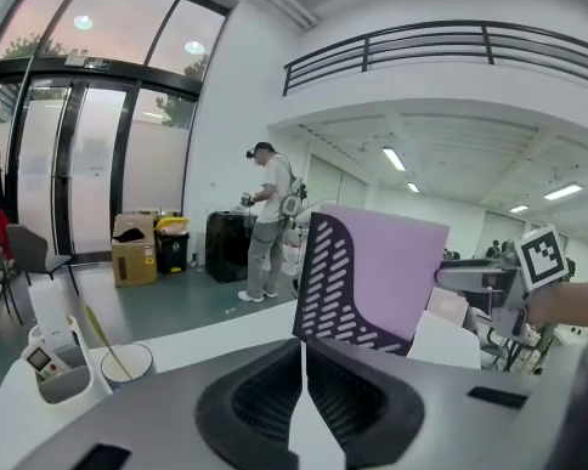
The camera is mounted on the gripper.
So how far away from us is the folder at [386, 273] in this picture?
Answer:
about 28.2 cm
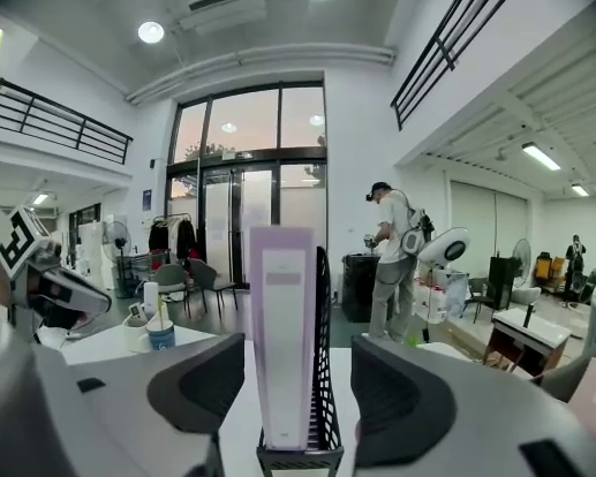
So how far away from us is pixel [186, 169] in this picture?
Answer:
about 344.6 cm
